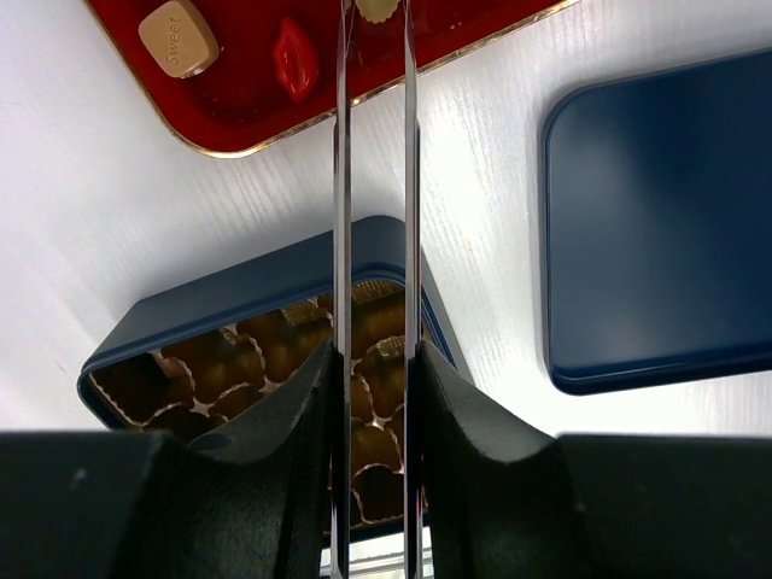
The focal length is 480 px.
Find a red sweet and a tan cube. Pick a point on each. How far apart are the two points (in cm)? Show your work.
Red sweet: at (296, 57), depth: about 19.6 cm
Tan cube: at (175, 33), depth: about 19.2 cm
Offset in the image plane: about 4.9 cm
Depth offset = 19.6 - 19.2 = 0.4 cm
Distance = sqrt(offset in the image plane^2 + depth offset^2) = sqrt(4.9^2 + 0.4^2) = 4.9 cm
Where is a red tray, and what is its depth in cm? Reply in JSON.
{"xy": [229, 111], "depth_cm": 21.9}
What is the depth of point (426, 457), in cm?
8.5
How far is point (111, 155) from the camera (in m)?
0.23
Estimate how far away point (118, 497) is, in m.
0.03
